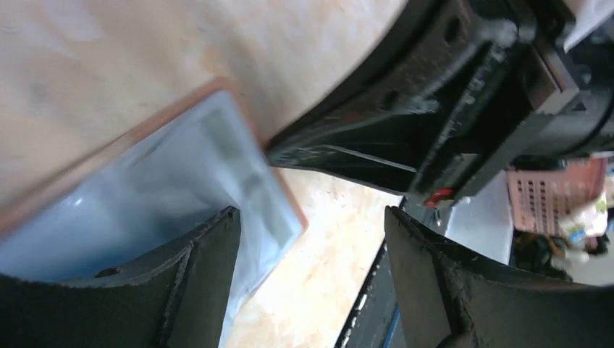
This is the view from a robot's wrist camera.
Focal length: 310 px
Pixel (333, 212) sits 0.232 meters from the camera.
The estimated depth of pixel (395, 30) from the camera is 0.128 meters.
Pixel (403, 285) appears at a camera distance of 0.120 meters.
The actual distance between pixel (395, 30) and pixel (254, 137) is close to 0.088 meters.
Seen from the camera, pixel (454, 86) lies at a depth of 0.109 meters.
